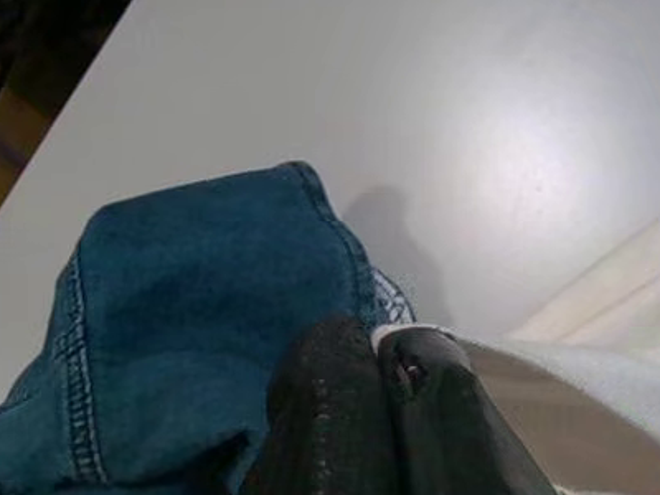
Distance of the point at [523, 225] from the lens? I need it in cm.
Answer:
It's roughly 29.5 cm from the lens.
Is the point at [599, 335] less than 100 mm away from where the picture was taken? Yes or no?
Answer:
no
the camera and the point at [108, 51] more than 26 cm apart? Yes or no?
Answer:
yes
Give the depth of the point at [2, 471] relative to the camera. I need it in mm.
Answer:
Roughly 240 mm from the viewpoint.
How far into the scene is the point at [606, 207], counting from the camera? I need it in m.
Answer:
Around 0.280 m.
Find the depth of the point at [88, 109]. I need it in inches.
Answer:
About 23.1 in.
